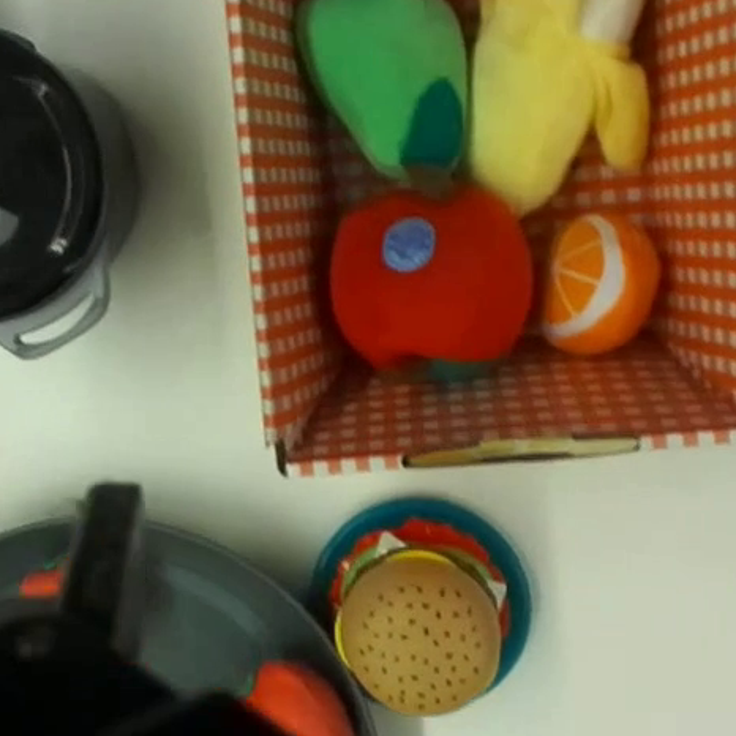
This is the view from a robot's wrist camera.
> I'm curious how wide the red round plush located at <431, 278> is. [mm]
81 mm
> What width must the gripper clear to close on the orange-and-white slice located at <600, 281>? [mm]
44 mm
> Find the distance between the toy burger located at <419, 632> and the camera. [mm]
480 mm
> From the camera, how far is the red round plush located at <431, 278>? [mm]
439 mm
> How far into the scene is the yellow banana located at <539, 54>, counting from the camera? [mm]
432 mm
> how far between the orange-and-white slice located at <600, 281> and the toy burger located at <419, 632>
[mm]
161 mm
